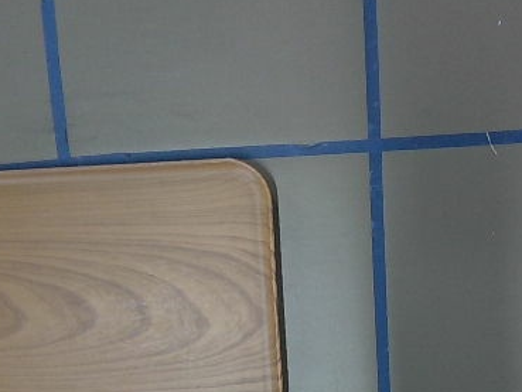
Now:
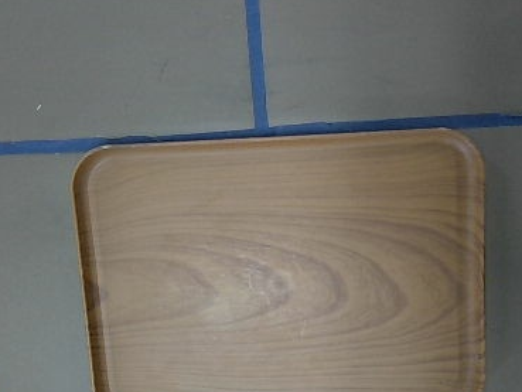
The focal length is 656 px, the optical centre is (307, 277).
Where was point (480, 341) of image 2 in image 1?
[277, 364]
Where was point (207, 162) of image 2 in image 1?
[12, 190]
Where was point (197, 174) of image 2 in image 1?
[3, 203]
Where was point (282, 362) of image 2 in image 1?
[91, 385]
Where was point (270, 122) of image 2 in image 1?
[72, 153]
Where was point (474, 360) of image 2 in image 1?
[274, 382]
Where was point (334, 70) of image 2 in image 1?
[130, 103]
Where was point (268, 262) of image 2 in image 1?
[73, 287]
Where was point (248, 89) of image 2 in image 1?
[49, 122]
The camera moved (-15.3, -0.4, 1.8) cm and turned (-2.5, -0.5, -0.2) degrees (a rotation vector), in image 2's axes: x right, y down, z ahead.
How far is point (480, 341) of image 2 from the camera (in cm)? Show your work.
In image 1: (277, 364)
Lens distortion: small
Without the rotation = (277, 364) rotated by (2.5, 0.5, 0.2) degrees = (283, 335)
Parallax in x = 283 − 480 = -197 px
Pixels from centre = 283 − 307 = -24 px
Depth = (focal length × move right − pixels from centre × move ahead) / parallax = (656 × (-15.3) − (-24) × 1.8) / (-197) = (-10036.8 − (-43.2)) / (-197) = -9993.6 / (-197) = 50.7 cm
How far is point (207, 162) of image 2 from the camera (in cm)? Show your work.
In image 1: (12, 190)
Lens distortion: small
Without the rotation = (12, 190) rotated by (2.5, 0.5, 0.2) degrees = (17, 160)
Parallax in x = 17 − 207 = -190 px
Pixels from centre = 17 − 307 = -290 px
Depth = (focal length × move right − pixels from centre × move ahead) / parallax = (656 × (-15.3) − (-290) × 1.8) / (-190) = (-10036.8 − (-522)) / (-190) = -9514.8 / (-190) = 50.1 cm
